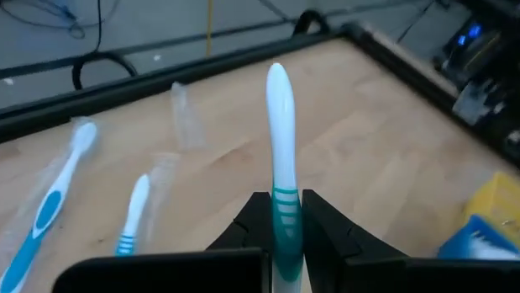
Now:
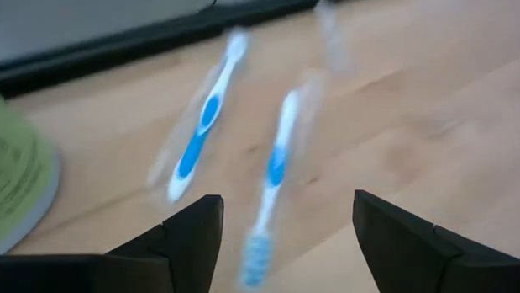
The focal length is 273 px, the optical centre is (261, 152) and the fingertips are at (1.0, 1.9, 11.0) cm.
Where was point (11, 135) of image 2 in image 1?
out of view
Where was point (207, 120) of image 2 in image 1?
[45, 219]
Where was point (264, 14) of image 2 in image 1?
[115, 100]
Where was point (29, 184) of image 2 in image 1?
out of view
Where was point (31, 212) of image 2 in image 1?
out of view
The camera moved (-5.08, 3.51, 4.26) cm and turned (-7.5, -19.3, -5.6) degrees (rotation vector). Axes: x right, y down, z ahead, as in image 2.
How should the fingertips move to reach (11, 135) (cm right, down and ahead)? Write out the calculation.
Match in image 1: out of view, so can't triangulate
Depth ≈ 14.0 cm
Right of the camera ≈ -13.0 cm
Down from the camera ≈ -0.8 cm
Offset = (right, down, depth) - fingertips = (-13.0, -0.8, 14.0) - (1.0, 1.9, 11.0) = (-14.0, -2.7, 3.0) cm
Between the fingers? no
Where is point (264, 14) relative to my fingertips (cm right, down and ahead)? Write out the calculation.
Match in image 1: (115, 100)
Lens distortion: small
Corrected for the turn = (115, 100) rotated by (7.5, 19.3, 5.6) degrees = (222, 60)
Parallax in y = 60 - 14 = 46 px
Pixels from centre = 60 - 152 = -92 px
Depth = (focal length * move down - pixels from centre * move ahead) / parallax = (273 * 3.51 - (-92) * 4.26) / 46 = (958.23 - (-391.92)) / 46 = 1350.15 / 46 = 29.4 cm
Right of the camera = (x - centre x) * depth / focal length = (264 - 261) * 29.4 / 273 = 0.3 cm
Down from the camera = (y - centre y) * depth / focal length = (14 - 152) * 29.4 / 273 = -14.9 cm
Offset = (right, down, depth) - fingertips = (0.3, -14.9, 29.4) - (1.0, 1.9, 11.0) = (-0.7, -16.8, 18.4) cm
Between the fingers? no
